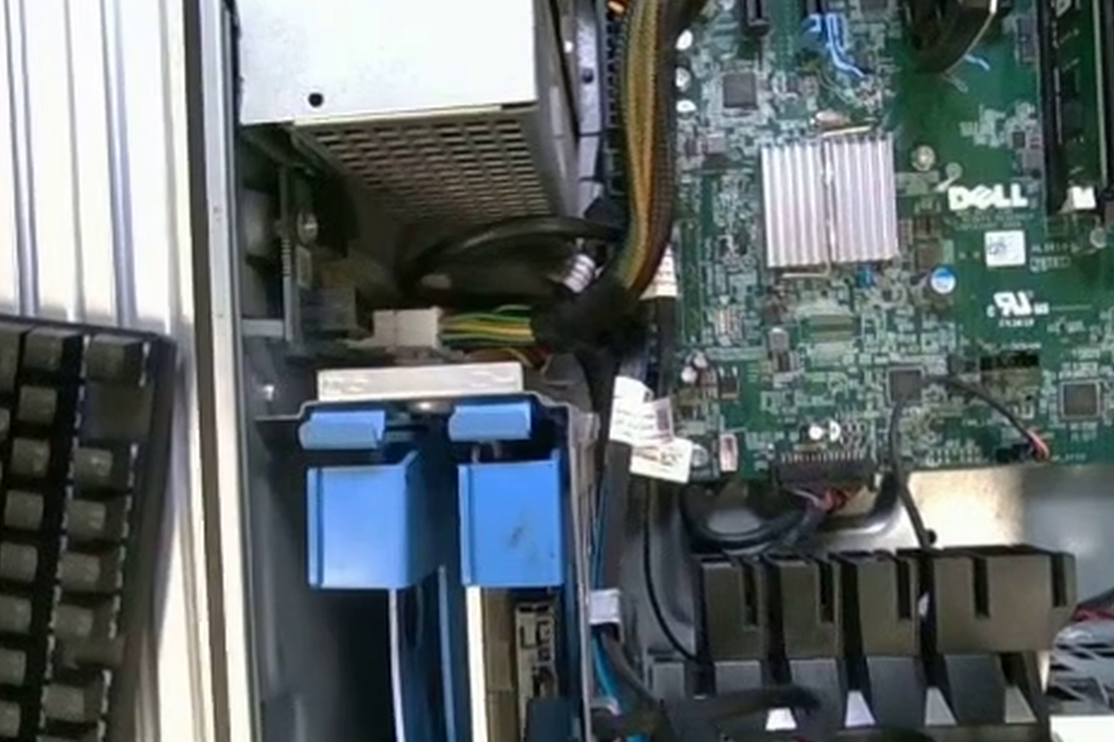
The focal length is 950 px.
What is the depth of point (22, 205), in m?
0.380
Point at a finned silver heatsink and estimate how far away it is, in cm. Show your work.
Position in the image: (829, 188)
Opposite edges: (764, 206), (893, 196)
Size in the image = √((893 - 764)² + (206 - 196)²) = 129 px
Physical size ≈ 4.3 cm
Distance = focal length · physical size / size in the image = 950 · 4.3 / 129 = 31.7 cm
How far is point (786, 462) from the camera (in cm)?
32.8
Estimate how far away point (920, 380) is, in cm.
32.5
